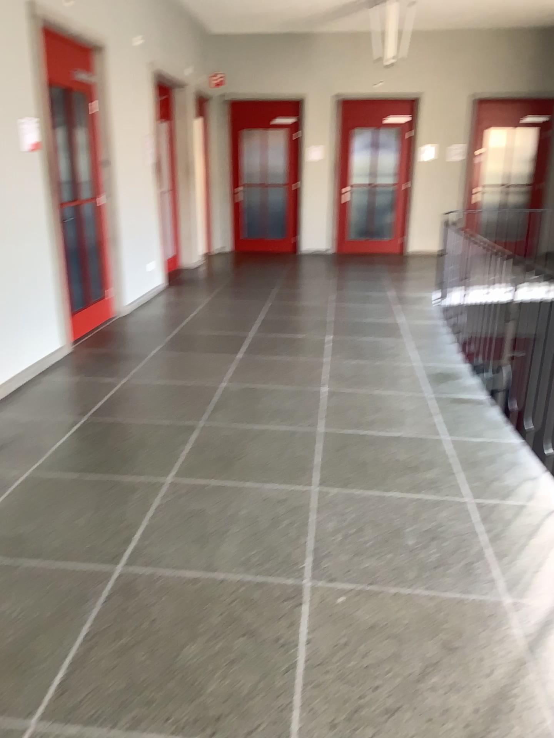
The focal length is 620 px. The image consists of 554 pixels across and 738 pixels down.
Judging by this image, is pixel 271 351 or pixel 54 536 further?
pixel 271 351

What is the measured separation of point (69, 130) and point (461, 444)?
3887mm

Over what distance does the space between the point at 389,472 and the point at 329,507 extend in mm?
468

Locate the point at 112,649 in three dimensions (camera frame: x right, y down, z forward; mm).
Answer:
(-509, 866, 1893)

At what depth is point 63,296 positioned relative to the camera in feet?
15.8

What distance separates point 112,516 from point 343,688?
126cm

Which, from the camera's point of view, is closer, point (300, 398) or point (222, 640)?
point (222, 640)

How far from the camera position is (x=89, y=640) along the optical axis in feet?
6.33

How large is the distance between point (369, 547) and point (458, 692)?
72 cm

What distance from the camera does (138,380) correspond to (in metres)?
4.24

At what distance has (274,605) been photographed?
2.10 metres

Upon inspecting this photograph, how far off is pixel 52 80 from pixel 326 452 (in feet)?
11.8

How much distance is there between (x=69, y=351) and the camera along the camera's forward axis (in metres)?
4.78

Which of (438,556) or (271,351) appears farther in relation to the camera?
(271,351)

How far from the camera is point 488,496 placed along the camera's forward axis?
9.32 feet

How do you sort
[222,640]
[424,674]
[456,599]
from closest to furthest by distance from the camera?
1. [424,674]
2. [222,640]
3. [456,599]

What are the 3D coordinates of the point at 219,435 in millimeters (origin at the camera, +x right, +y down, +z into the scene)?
(-327, 381, 3428)

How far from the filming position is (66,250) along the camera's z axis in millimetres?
4914

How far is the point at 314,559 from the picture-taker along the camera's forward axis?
2352 mm

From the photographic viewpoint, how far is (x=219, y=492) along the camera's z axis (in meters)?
2.82

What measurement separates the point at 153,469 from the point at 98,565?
77 centimetres

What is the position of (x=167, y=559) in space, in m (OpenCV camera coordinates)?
(-0.42, 0.73, 2.34)

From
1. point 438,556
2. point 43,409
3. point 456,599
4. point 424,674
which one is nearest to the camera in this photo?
point 424,674
